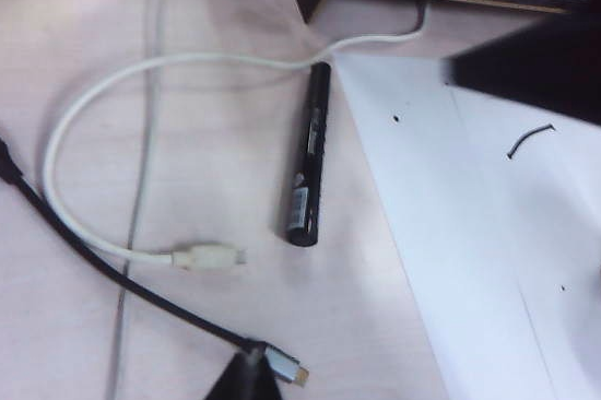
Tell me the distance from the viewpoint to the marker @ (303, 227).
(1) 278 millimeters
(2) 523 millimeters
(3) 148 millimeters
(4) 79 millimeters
(1)
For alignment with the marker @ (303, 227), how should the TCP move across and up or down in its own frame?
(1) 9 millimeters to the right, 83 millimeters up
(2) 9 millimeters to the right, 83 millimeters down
(2)
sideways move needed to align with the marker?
9 millimeters to the right
